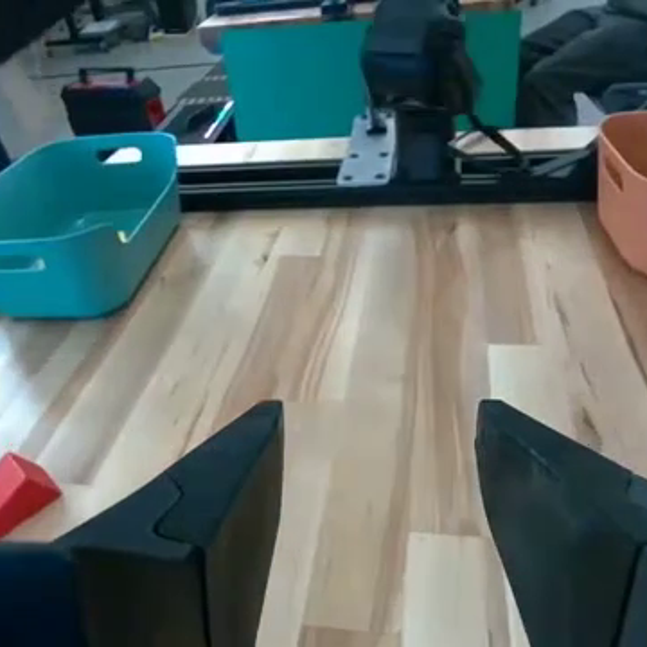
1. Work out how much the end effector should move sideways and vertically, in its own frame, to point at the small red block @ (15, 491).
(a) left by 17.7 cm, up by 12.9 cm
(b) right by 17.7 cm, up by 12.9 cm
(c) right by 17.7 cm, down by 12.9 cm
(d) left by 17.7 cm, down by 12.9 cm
d
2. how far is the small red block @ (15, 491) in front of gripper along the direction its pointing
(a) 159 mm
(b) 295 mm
a
